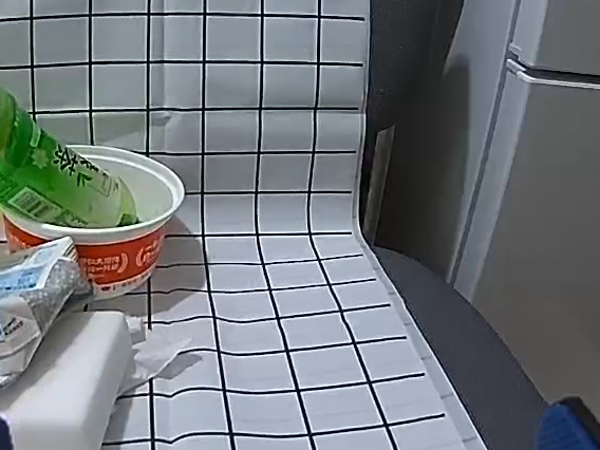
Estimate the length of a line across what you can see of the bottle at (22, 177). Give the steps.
Physical size ≈ 5.9 cm
Opposite edges: (2, 210), (51, 134)
Size in the image = sqrt((51 - 2)^2 + (210 - 134)^2) = 90 px
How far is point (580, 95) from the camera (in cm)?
56.4
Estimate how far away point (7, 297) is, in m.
0.332
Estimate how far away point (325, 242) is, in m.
0.575
